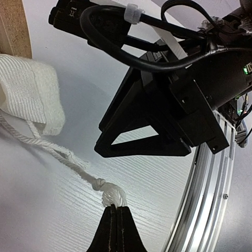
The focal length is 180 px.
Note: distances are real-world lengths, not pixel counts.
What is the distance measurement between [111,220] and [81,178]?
0.466ft

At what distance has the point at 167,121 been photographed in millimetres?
107

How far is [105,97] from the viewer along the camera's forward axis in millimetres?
260

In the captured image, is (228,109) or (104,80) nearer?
(104,80)

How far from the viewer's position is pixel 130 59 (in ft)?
0.242

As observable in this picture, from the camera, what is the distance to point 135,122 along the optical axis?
0.118 metres

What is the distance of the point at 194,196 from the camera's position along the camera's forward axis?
276 mm

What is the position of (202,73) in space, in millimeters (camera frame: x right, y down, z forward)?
(50, -34, 106)

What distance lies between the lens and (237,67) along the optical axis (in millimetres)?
98

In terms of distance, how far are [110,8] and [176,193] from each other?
26.7 cm

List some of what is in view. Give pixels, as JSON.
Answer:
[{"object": "white cord", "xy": [61, 152]}]

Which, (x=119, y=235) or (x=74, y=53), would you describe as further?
(x=74, y=53)

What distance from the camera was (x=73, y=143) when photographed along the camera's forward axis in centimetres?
21.9

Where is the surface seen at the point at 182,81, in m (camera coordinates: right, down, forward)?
(0.029, -0.022, 0.085)

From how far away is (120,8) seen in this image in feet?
0.283

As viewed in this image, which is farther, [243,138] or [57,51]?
[243,138]

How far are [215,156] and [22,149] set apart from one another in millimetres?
333

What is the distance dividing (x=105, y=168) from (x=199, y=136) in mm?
152
